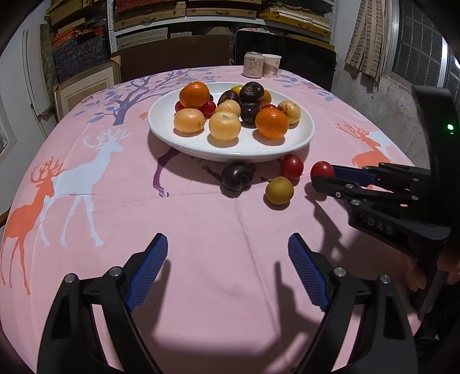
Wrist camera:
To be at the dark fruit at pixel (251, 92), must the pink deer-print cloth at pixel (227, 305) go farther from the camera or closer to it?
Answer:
farther
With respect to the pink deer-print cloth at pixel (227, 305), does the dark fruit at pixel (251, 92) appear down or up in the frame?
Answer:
up
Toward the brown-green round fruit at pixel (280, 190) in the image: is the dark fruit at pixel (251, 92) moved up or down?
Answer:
down
